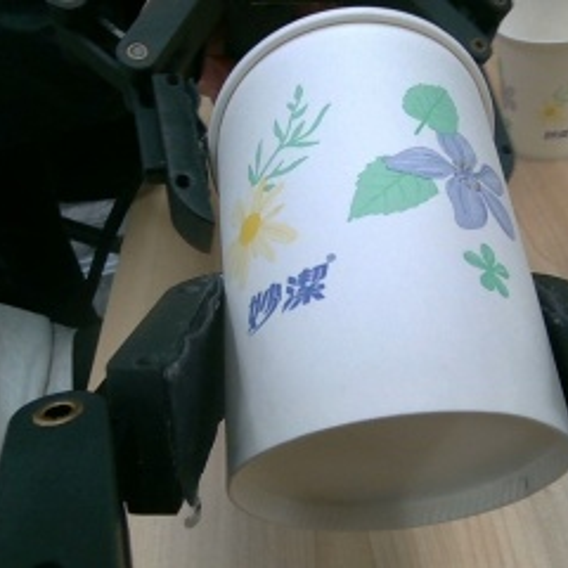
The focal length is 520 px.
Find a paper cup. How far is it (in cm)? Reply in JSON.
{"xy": [398, 424], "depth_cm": 6.4}
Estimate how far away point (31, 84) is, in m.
0.282
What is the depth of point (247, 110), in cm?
9.4
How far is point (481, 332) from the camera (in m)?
0.069
